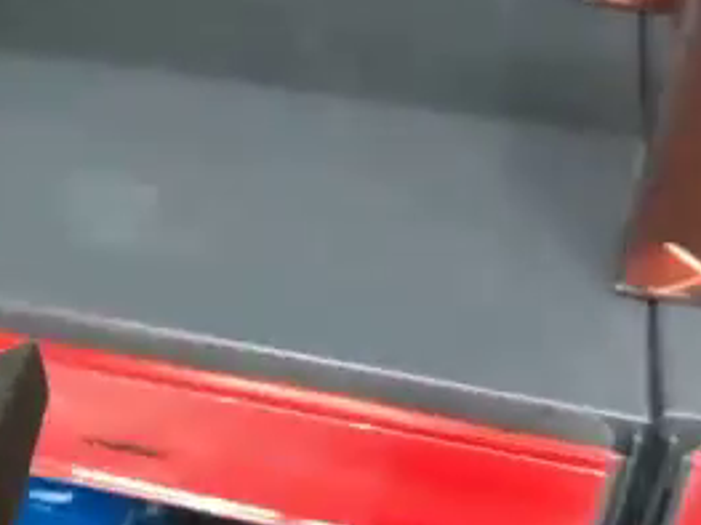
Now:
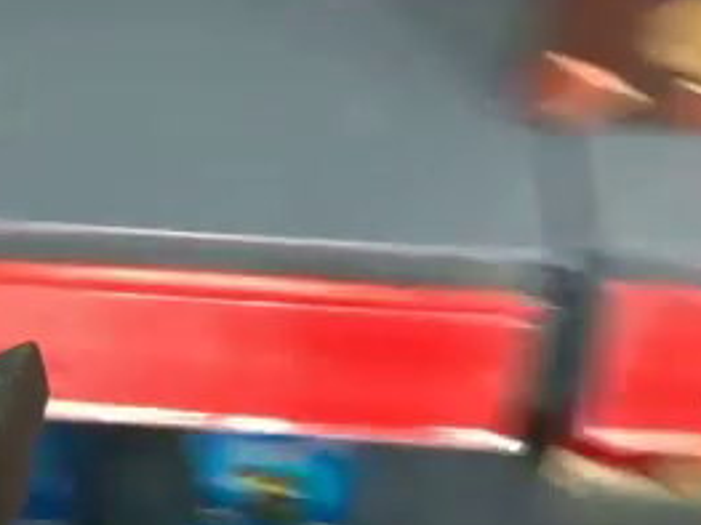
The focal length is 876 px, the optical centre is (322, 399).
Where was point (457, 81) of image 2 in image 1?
[560, 250]
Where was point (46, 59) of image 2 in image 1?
[204, 195]
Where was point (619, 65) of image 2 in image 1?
out of view
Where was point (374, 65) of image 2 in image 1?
[487, 229]
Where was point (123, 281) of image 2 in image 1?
[242, 389]
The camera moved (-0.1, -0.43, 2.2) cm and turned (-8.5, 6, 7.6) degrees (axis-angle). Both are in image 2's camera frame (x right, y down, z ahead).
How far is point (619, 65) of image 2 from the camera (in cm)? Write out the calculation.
Match in image 1: out of view, so can't triangulate
Depth by eye ~ 20.8 cm
